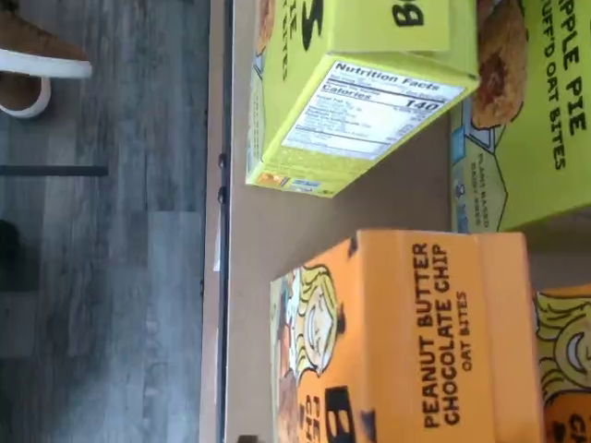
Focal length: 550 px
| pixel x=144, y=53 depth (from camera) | 106 cm |
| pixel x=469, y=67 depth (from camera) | 16 cm |
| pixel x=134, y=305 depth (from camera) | 97 cm |
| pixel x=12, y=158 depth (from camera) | 98 cm |
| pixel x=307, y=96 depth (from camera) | 18 cm |
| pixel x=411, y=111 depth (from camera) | 19 cm |
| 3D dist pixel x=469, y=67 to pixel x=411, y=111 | 3 cm |
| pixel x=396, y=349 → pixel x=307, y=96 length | 9 cm |
